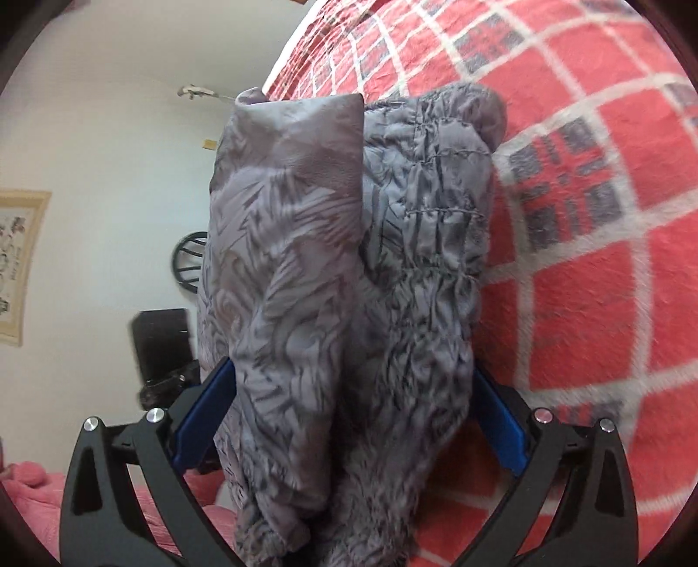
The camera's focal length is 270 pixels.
Relative to the camera, the spot at pixel (145, 194) sits at a depth of 45 inches.
Relative to the camera, the spot at pixel (249, 187) sits at a depth of 3 inches.
Relative to the camera, the spot at pixel (447, 300) sits at a depth of 3 inches.
